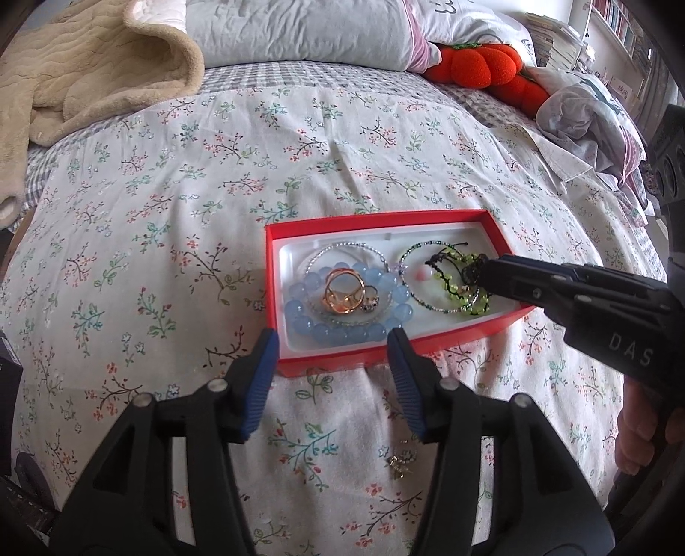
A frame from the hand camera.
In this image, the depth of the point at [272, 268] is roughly 0.16 meters.
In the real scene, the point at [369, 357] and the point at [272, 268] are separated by 0.08 meters, point to point.
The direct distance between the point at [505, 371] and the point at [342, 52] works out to 0.69 meters.
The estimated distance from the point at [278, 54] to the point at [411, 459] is 0.74 meters.
